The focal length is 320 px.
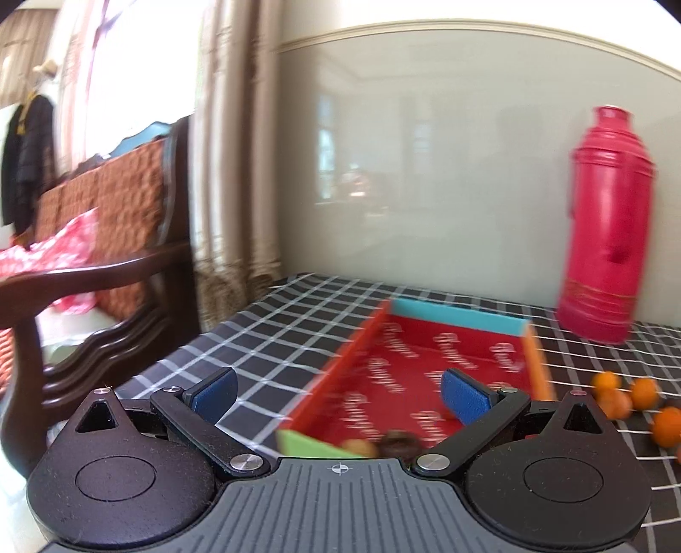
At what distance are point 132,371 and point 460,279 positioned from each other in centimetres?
68.8

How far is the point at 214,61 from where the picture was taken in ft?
1.561

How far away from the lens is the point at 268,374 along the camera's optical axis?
1.018ft

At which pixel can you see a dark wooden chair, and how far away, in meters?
(107,272), 0.457 meters

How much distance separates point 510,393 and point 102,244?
3.290 feet

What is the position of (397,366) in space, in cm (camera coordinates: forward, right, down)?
(32.3, 6.0, 7.7)

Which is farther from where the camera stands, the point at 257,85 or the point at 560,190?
the point at 257,85

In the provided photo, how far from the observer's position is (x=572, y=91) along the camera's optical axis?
366 millimetres

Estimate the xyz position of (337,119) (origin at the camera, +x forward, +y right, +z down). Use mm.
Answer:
(573, -5, -350)

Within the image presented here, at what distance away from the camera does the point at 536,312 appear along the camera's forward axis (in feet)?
1.511

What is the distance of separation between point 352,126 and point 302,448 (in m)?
0.582

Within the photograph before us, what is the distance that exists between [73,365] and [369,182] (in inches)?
27.22

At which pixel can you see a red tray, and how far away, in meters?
[426,366], 0.324 meters

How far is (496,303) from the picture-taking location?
19.63 inches

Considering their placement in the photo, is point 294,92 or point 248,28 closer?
point 248,28

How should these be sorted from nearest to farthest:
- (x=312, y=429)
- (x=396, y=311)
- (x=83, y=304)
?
(x=312, y=429), (x=396, y=311), (x=83, y=304)

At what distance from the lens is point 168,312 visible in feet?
2.128

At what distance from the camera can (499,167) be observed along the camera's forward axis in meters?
0.478

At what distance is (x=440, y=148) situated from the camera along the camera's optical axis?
1.680 feet
